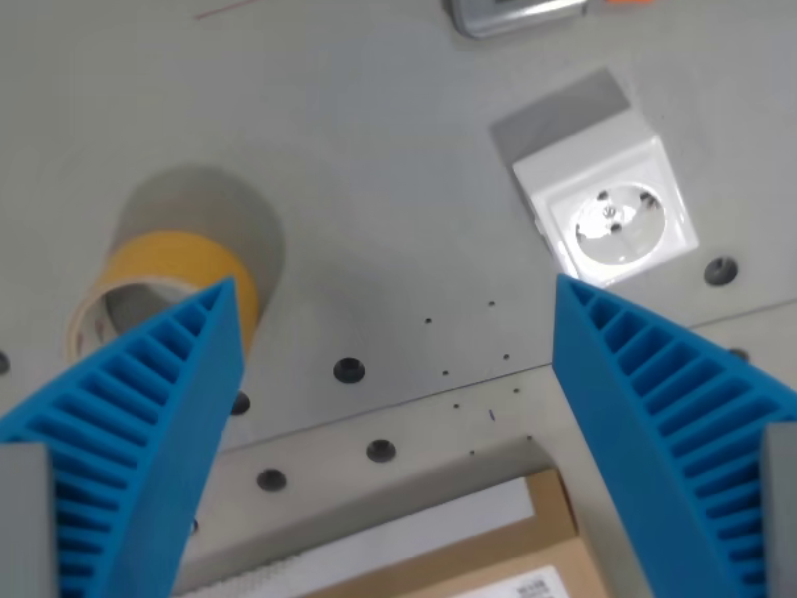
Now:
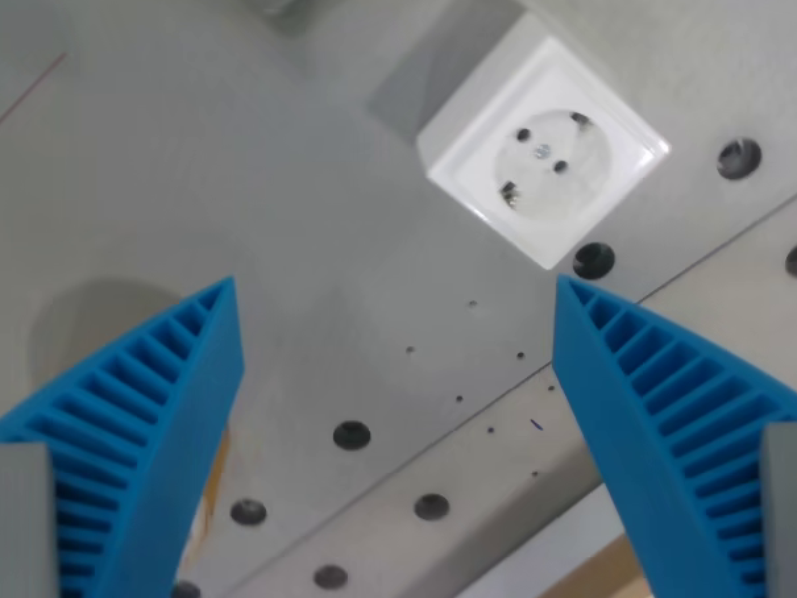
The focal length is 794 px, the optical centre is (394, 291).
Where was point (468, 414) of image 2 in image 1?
[444, 387]
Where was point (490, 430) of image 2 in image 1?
[456, 406]
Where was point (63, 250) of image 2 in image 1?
[202, 136]
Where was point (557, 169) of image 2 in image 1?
[613, 228]
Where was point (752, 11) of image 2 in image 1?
[775, 173]
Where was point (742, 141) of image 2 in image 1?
[725, 259]
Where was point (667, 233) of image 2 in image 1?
[649, 305]
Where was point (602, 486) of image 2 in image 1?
[523, 478]
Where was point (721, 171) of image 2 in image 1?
[705, 276]
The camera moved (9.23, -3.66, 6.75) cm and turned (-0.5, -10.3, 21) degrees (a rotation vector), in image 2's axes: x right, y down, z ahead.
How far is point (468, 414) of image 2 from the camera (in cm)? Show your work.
Match in image 1: (444, 387)
Lens distortion: small
With the camera's turn undone = (444, 387) rotated by (0.5, 10.3, -21) degrees = (618, 332)
Disparity in x = 618 - 468 = 150 px
Pixels from centre = 618 - 394 = 224 px
Depth = (focal length * move right - pixels from centre * move ahead) / disparity = (794 * 9.23 - 224 * 6.75) / 150 = (7328.62 - 1512) / 150 = 5816.62 / 150 = 38.8 cm
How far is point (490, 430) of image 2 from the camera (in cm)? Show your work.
Match in image 1: (456, 406)
Lens distortion: small
With the camera's turn undone = (456, 406) rotated by (0.5, 10.3, -21) degrees = (638, 346)
Disparity in x = 638 - 490 = 148 px
Pixels from centre = 638 - 394 = 244 px
Depth = (focal length * move right - pixels from centre * move ahead) / disparity = (794 * 9.23 - 244 * 6.75) / 148 = (7328.62 - 1647) / 148 = 5681.62 / 148 = 38.4 cm
